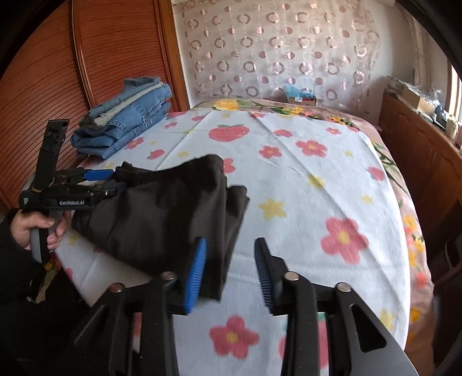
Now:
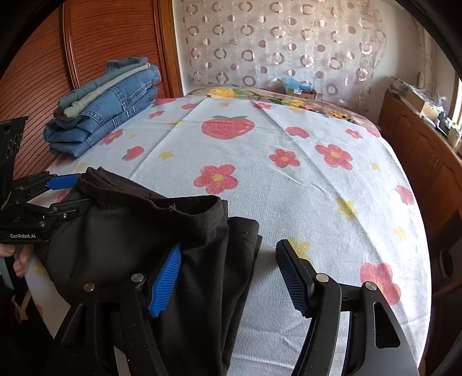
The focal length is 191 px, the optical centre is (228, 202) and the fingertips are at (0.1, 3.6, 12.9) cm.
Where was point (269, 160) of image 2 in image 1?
[258, 154]
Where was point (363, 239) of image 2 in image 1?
[329, 201]
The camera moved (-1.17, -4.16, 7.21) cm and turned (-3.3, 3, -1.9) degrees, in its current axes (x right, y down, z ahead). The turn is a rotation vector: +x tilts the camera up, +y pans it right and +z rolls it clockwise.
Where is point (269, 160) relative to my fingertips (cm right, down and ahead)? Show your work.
In image 1: (258, 154)
Lens distortion: small
Corrected for the turn = (258, 154) rotated by (3.3, -3, 1.9) degrees = (250, 143)
Parallax in x = 250 − 269 = -19 px
Pixels from centre = 250 − 228 = 22 px
Depth = (focal length × move right − pixels from centre × move ahead) / parallax = (191 × (-1.17) − 22 × 7.21) / (-19) = (-223.47 − 158.62) / (-19) = -382.09 / (-19) = 20.1 cm
Right of the camera = (x − centre x) × depth / focal length = (269 − 228) × 20.1 / 191 = 4.3 cm
Down from the camera = (y − centre y) × depth / focal length = (160 − 202) × 20.1 / 191 = -4.4 cm
Offset = (right, down, depth) − fingertips = (4.3, -4.4, 20.1) − (0.1, 3.6, 12.9) = (4.2, -8.0, 7.2) cm
Would closing now pinch that exact spot? no
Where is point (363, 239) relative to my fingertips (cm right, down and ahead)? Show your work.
In image 1: (329, 201)
Lens distortion: too large to triangulate
Depth ≈ 13.2 cm
Right of the camera ≈ 11.8 cm
Down from the camera ≈ 3.2 cm
Offset = (right, down, depth) − fingertips = (11.8, 3.2, 13.2) − (0.1, 3.6, 12.9) = (11.7, -0.4, 0.3) cm
Would closing now pinch that exact spot? no
